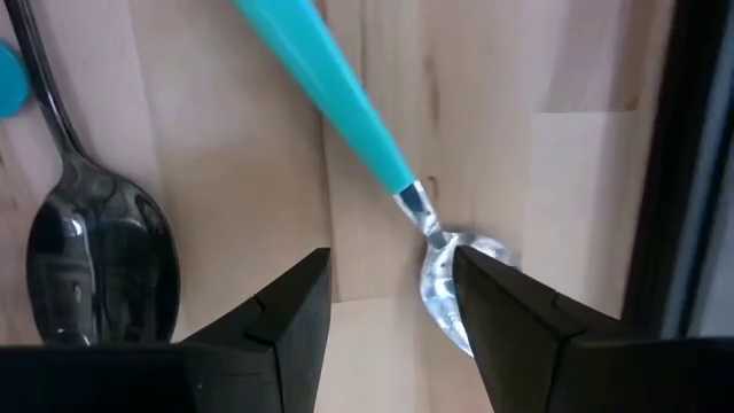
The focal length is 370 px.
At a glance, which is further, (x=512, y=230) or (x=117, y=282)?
(x=512, y=230)

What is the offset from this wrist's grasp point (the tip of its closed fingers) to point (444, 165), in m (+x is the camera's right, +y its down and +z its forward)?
(0.018, -0.033, 0.027)

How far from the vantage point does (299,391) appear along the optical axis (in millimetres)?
73

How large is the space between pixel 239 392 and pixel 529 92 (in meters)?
0.131

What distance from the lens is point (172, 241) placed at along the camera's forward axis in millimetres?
121

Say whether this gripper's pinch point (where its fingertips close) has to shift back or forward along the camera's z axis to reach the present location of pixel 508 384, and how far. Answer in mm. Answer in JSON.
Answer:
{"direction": "back", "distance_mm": 27}

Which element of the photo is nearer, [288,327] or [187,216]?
[288,327]

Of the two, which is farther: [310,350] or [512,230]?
[512,230]

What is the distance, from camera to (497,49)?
12.8 centimetres

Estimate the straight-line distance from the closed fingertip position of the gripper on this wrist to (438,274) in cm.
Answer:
3.4

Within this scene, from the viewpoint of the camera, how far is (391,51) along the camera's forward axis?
0.403 feet

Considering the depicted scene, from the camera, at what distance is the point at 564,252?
154 mm

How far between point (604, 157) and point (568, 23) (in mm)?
53

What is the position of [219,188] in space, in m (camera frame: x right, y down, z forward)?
(-0.049, -0.005, 0.126)

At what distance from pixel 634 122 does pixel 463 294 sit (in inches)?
3.98

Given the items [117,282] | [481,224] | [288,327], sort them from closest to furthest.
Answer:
1. [288,327]
2. [117,282]
3. [481,224]

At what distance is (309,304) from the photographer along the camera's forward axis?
0.076m

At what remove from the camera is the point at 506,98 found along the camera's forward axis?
0.436ft

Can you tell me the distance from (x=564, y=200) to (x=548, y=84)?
4.6 centimetres

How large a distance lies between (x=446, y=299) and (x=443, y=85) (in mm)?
77

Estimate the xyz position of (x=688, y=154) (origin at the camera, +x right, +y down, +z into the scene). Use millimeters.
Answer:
(120, -19, 137)

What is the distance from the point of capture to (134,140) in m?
0.118

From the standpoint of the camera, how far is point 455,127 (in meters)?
0.133

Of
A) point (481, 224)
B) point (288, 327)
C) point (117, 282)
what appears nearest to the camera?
point (288, 327)

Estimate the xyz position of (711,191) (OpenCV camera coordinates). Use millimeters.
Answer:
(130, -5, 138)

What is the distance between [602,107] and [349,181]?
100 mm

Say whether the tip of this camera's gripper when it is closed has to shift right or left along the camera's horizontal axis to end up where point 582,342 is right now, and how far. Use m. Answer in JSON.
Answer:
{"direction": "right", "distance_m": 0.024}
